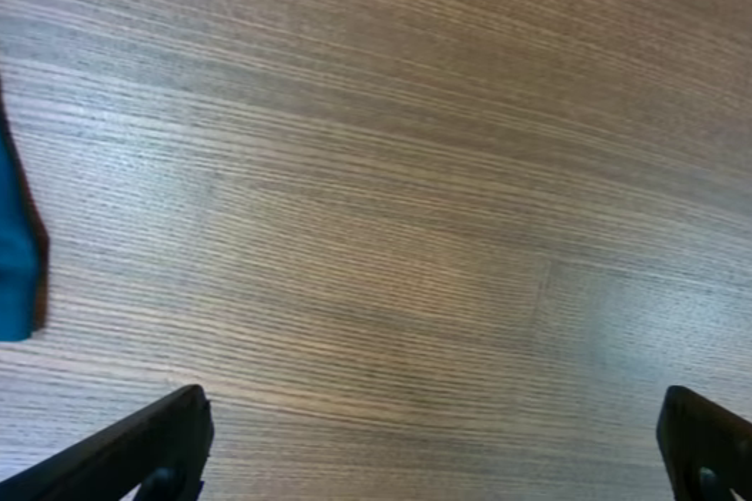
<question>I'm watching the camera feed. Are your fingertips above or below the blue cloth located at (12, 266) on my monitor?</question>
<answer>below</answer>
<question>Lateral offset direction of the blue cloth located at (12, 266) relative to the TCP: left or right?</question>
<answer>left</answer>
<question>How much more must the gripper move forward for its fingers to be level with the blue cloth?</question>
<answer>about 8.6 cm</answer>
